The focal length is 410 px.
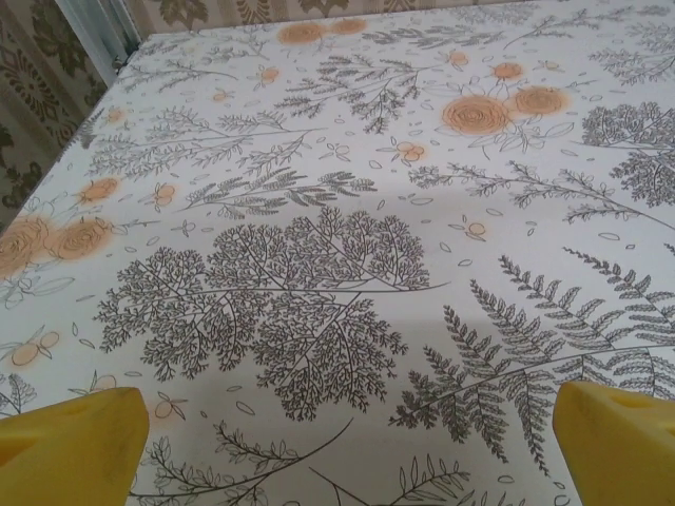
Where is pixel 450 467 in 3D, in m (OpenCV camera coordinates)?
(0.037, 0.073, 0.139)

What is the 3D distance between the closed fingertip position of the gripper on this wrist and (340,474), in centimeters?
6.4

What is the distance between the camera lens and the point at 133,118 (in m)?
0.296

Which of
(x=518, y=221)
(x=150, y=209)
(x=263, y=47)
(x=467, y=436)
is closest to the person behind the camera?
(x=467, y=436)

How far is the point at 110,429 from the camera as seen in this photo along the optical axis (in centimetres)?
8.1

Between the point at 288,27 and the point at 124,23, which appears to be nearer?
the point at 288,27

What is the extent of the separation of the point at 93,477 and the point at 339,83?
0.273m

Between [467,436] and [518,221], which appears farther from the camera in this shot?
[518,221]

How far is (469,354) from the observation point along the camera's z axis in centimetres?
16.2

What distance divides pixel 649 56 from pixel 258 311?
30.0cm

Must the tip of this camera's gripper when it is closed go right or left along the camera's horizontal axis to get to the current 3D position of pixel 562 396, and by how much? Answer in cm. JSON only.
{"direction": "right", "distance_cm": 4.7}

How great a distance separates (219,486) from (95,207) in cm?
18.0

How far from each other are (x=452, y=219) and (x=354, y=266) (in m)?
0.055

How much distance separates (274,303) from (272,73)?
0.204 m

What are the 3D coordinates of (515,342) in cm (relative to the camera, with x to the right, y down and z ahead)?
(6.9, 3.5, 16.3)

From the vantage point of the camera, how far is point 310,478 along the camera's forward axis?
0.466 ft

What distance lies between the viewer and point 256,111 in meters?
0.283

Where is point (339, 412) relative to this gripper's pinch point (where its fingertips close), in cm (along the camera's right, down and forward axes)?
(-0.3, 2.6, 6.1)

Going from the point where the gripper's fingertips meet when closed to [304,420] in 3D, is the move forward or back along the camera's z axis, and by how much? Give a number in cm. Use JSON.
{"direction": "forward", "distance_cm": 6.0}

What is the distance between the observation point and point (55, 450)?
0.067m

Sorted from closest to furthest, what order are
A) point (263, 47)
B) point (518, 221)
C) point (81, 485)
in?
point (81, 485)
point (518, 221)
point (263, 47)

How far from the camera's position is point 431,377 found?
0.158m

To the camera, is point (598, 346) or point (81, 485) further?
point (598, 346)

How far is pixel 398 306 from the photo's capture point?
178mm

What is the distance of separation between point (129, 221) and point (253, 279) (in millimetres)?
90

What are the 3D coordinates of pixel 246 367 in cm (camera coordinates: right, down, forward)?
(-3.9, 4.7, 17.0)

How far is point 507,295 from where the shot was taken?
0.175 m
